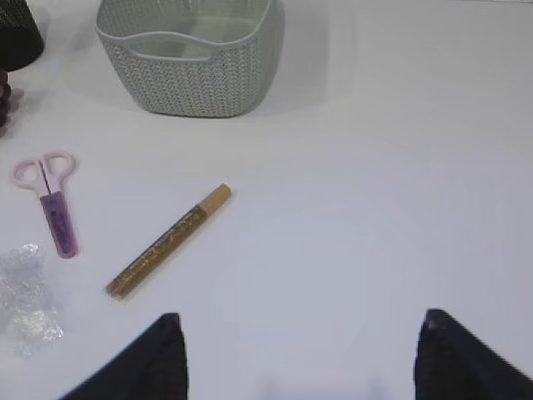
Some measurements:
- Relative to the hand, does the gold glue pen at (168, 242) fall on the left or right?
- It's left for the gold glue pen at (168, 242).
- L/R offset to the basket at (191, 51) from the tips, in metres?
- Approximately 0.084 m to the left.
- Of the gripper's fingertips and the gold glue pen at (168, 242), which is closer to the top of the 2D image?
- The gold glue pen at (168, 242) is nearer the top of the 2D image than the gripper's fingertips.
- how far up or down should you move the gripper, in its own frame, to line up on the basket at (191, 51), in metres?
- The TCP, moving up or down in the end effector's frame to center on the basket at (191, 51), needs to go 0.031 m up.
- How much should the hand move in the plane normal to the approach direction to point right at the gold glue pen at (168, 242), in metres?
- Move 0.099 m to the left and 0.103 m down.
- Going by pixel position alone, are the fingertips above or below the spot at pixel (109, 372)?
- The fingertips appear above the spot at pixel (109, 372) in the 2D image.
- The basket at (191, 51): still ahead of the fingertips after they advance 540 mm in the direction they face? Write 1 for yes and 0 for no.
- 0
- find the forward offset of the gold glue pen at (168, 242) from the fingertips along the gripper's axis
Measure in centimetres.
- 25.1 cm along the approach axis.
